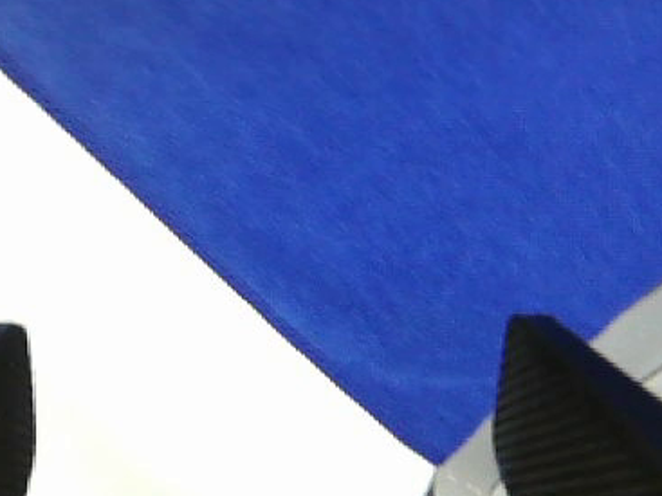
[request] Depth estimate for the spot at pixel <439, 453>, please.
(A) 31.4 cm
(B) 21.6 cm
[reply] A
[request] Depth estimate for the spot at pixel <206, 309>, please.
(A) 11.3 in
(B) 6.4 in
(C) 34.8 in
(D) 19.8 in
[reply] A
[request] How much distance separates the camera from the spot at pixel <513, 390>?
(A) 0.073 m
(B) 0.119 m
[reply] B
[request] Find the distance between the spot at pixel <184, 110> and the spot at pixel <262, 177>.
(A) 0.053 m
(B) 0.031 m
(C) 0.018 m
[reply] B
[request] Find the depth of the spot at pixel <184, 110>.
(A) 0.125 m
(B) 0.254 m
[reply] B
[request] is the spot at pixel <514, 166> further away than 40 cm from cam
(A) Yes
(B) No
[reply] B
